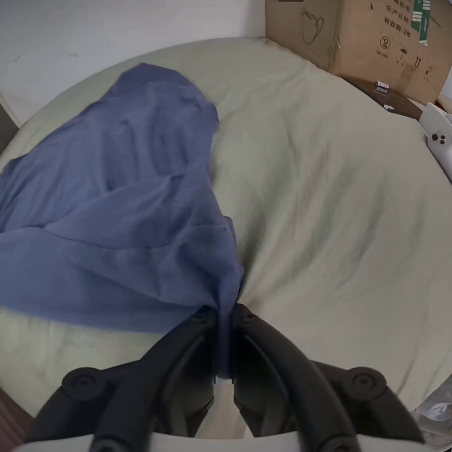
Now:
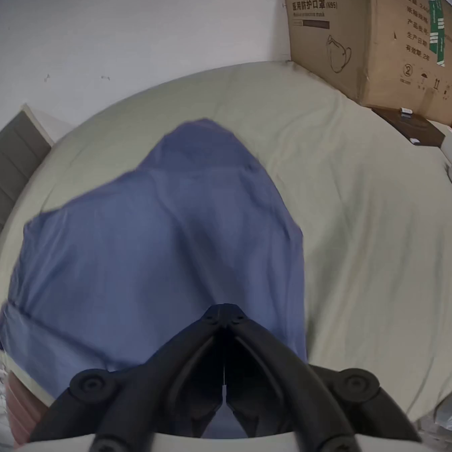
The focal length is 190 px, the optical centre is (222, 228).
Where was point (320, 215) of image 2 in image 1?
[263, 162]
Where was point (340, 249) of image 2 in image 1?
[287, 200]
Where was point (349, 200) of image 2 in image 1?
[303, 149]
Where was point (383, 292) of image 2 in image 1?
[348, 257]
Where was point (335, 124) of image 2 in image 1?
[296, 83]
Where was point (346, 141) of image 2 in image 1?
[306, 98]
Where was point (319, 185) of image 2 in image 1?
[266, 133]
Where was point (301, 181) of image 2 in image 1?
[245, 129]
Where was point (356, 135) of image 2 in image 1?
[320, 94]
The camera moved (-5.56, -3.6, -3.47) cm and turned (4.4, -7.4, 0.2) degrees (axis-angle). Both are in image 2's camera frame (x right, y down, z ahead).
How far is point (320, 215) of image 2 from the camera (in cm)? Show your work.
Match in image 1: (263, 162)
Lens distortion: too large to triangulate
Depth by eye ≈ 21.1 cm
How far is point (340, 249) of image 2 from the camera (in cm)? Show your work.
Match in image 1: (287, 200)
Lens distortion: too large to triangulate
Depth by eye ≈ 18.5 cm
